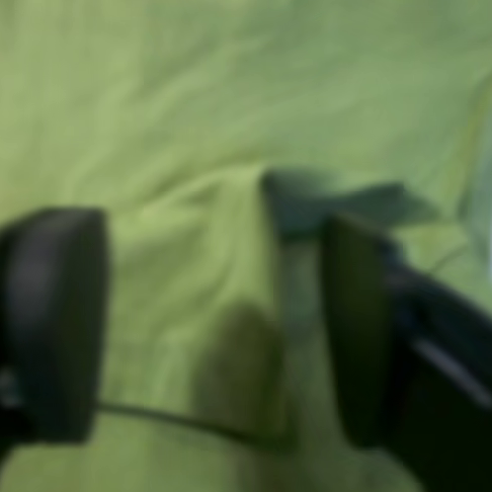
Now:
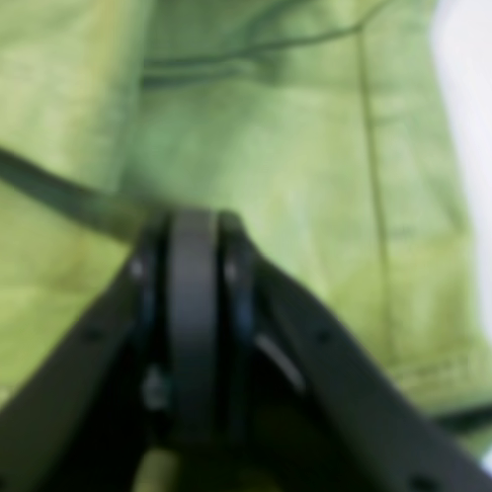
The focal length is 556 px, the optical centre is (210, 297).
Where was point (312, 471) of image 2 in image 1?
on the gripper
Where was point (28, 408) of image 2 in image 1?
on the gripper
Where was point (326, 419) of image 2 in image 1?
on the gripper
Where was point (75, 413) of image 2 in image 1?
on the gripper
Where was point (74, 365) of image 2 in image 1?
on the gripper
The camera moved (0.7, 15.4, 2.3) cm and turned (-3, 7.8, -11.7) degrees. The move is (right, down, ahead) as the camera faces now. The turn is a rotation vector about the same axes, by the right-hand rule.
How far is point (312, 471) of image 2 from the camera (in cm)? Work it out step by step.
In image 1: it moves with the camera, so can't triangulate
Depth by eye ~ 7.5 cm
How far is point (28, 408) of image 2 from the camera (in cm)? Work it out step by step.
In image 1: it moves with the camera, so can't triangulate
Depth by eye ~ 7.0 cm
